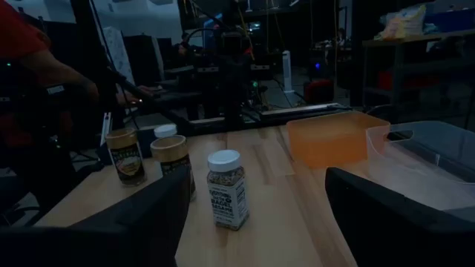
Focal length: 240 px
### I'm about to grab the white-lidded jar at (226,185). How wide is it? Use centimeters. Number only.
5.0

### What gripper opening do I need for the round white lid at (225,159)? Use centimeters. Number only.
4.3

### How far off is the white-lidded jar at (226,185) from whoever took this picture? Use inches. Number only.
12.7

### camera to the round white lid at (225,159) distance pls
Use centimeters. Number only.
32.5

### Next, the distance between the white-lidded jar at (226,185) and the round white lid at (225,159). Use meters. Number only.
0.035

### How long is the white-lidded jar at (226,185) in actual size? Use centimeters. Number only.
11.3

